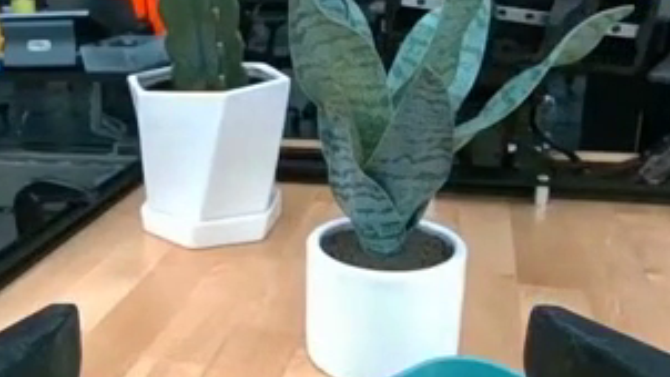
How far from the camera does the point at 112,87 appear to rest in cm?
232.5

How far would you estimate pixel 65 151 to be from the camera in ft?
12.61

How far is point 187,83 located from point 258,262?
0.17 m

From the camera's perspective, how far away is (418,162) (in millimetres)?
403

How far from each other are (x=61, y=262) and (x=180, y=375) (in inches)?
8.38

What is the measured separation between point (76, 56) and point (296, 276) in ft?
6.15

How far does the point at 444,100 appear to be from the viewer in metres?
0.38

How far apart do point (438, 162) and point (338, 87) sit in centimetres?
7.0

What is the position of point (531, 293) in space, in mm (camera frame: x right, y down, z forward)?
(144, 79, 560)

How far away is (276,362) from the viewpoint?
456 millimetres

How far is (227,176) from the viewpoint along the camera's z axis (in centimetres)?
60.7

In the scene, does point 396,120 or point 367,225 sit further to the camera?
point 367,225

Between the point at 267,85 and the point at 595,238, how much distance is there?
317 mm

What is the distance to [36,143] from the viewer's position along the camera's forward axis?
3972mm

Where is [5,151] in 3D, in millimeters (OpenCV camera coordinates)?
(-1974, -223, 4085)

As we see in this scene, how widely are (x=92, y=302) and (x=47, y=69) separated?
1.90 meters

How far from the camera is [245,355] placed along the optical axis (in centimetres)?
46.3

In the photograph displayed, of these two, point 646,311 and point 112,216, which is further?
point 112,216

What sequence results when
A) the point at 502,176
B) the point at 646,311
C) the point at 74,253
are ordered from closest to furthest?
1. the point at 646,311
2. the point at 74,253
3. the point at 502,176

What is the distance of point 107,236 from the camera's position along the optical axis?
645 mm

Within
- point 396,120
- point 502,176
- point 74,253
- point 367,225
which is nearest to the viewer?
point 396,120

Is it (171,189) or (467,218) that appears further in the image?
(467,218)

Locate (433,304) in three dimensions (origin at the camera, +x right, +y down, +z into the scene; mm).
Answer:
(55, 67, 421)
